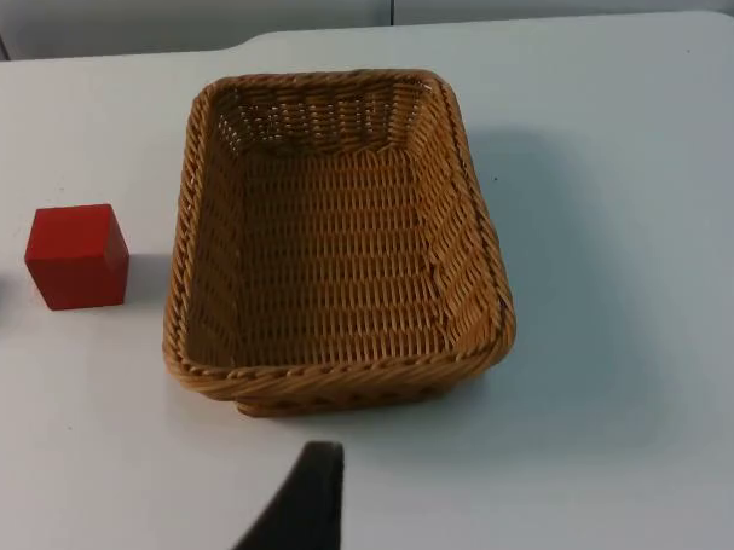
**Question:** How far from point (271, 149) is the red cube near (77, 256)? No need to be exact.
**Answer:** 196 millimetres

**Question:** How far from point (542, 210) is the basket near (331, 235)? No need to be exact.
**Answer:** 167 millimetres

**Question:** How far from point (52, 133) is point (65, 161)? No need to be exact.
**Answer:** 44 millimetres

**Question:** How far from point (519, 511) is point (288, 285)? No need to be exact.
**Answer:** 219 millimetres

**Question:** Depth to point (486, 420), please. No need to be exact.
**Answer:** 451 millimetres

**Question:** Which of the red cube near (77, 256) or the basket near (331, 235) is the shorter distance from the camera?
**Answer:** the red cube

